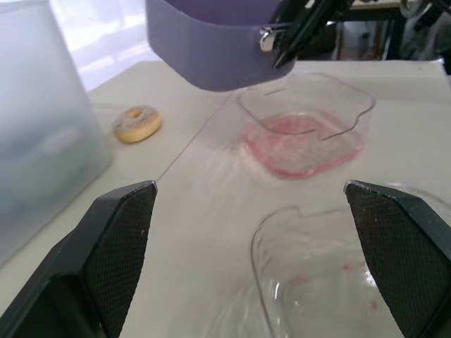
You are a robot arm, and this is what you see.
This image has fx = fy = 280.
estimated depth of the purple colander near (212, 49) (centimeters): 24
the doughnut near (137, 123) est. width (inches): 3
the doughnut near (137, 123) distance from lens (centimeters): 46
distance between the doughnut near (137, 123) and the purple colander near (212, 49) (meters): 0.26
